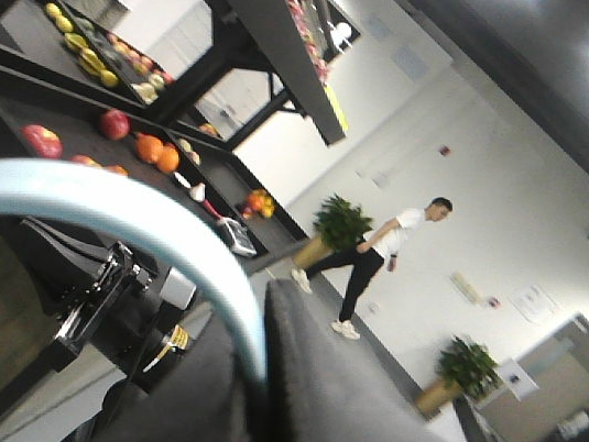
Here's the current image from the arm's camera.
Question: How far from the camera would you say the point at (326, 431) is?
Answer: 6.7 cm

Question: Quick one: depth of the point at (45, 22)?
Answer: 214.3 cm

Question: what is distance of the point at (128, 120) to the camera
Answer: 198.1 cm

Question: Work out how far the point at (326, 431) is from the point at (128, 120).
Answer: 205.1 cm

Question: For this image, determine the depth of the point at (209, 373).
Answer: 8.1 cm

